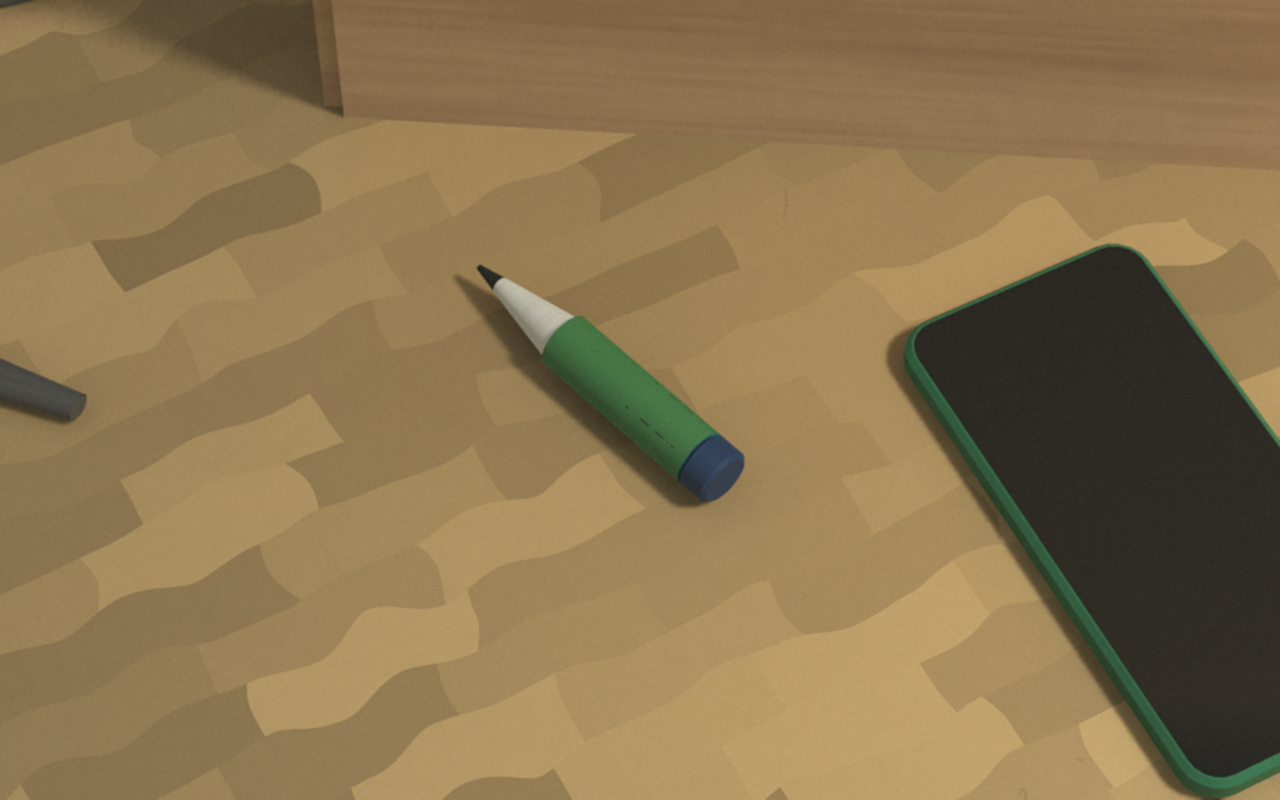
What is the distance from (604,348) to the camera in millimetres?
806

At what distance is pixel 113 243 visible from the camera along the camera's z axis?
0.840m

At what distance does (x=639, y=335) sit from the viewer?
82.6 centimetres

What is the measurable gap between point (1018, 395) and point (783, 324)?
6.2 cm

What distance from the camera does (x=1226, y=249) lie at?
2.762 feet

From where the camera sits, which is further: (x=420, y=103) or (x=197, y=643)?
(x=420, y=103)

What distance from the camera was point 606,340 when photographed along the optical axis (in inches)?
31.86

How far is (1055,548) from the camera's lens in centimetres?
78.5

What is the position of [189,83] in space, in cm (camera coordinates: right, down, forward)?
(-11.7, -8.2, 86.8)

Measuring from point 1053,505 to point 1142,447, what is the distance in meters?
0.028

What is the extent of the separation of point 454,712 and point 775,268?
147 mm

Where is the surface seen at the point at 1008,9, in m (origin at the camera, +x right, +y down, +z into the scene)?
(0.089, -0.095, 0.809)

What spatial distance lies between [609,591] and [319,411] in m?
0.087

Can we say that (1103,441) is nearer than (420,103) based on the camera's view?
Yes

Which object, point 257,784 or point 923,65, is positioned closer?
point 257,784

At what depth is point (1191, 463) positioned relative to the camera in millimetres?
798

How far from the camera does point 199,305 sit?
830mm
